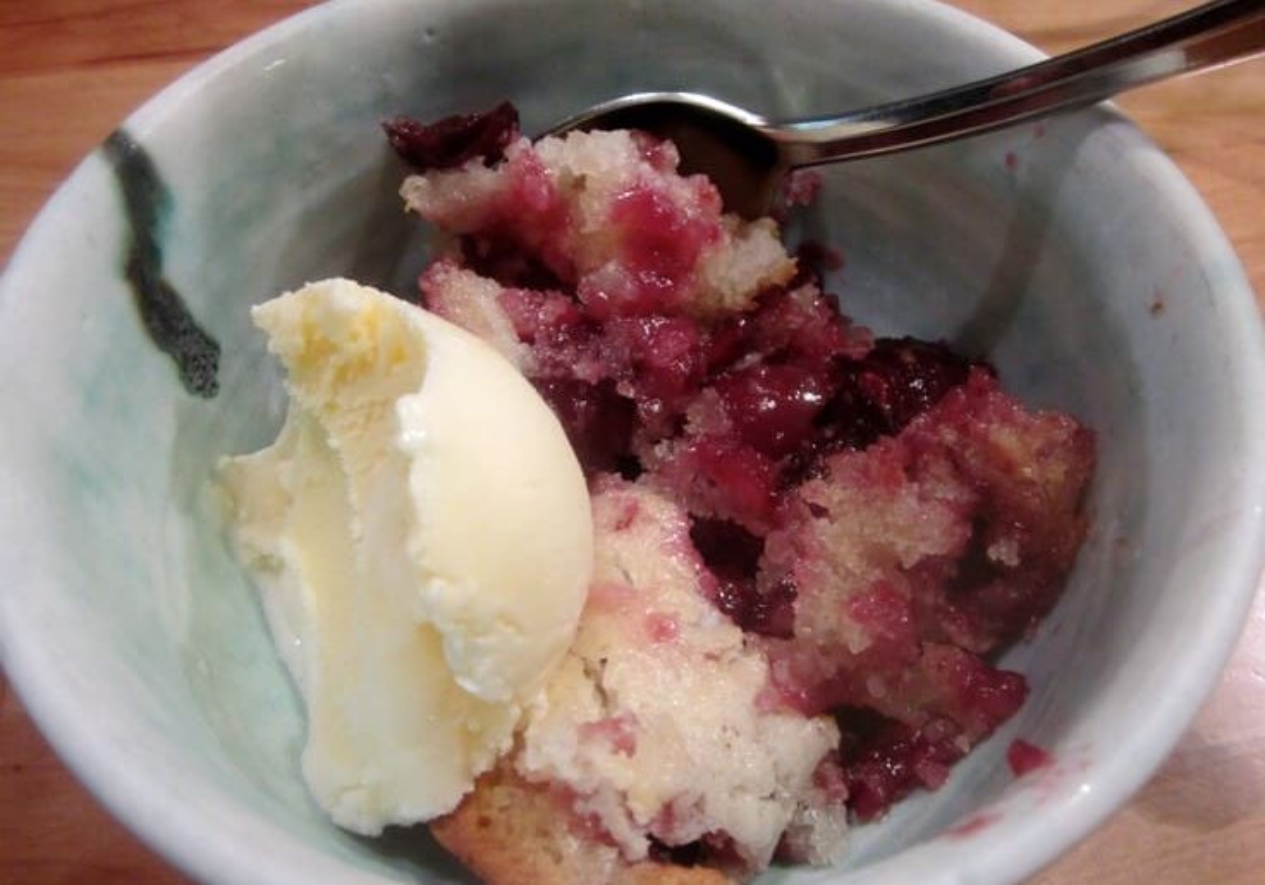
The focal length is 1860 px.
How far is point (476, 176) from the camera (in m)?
0.233
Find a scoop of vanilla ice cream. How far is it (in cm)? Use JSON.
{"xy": [408, 549], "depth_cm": 19.4}
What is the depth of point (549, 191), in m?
0.233
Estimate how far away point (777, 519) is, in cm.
22.2
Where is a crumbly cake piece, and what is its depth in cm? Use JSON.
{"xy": [607, 224], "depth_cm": 23.1}
